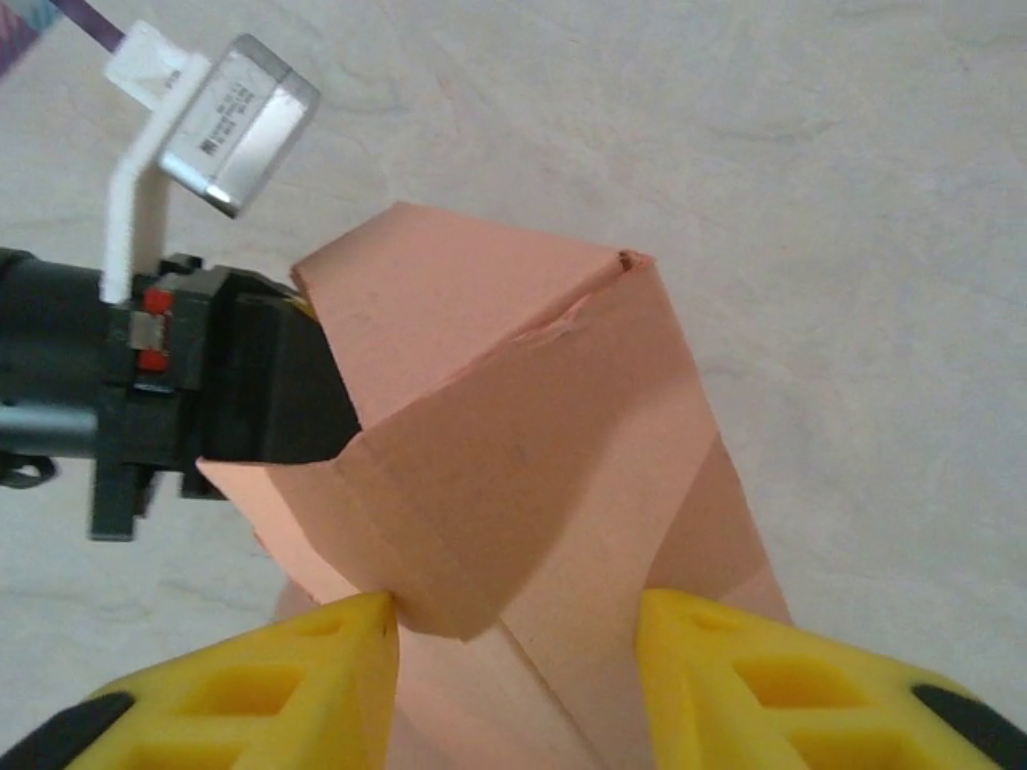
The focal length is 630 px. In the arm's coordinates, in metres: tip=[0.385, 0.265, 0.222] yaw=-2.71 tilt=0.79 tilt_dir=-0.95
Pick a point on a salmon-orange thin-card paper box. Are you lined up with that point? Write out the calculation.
Salmon-orange thin-card paper box: pixel (536, 472)
Going straight down, the gripper lands at: (516, 624)
Gap right in the image ≈ 0.007 m
Gap up in the image ≈ 0.019 m
Image right, in the arm's axes = (cos(yaw), sin(yaw)) = (cos(-2.71), sin(-2.71)) = (-0.908, -0.418)
Image up, in the arm's axes = (-sin(yaw), cos(yaw)) = (0.418, -0.908)
Move = gap right × image right + gap up × image up = 0.007 × (-0.908, -0.418) + 0.019 × (0.418, -0.908) = (0.002, -0.020) m
New position = tip + move = (0.385, 0.265) + (0.002, -0.020) = (0.387, 0.245) m
Distance to move = √(0.002² + (-0.020)²) = 0.02010 m
Lined up (within 0.02 m)? 0.02010 ≥ 0.02, so no
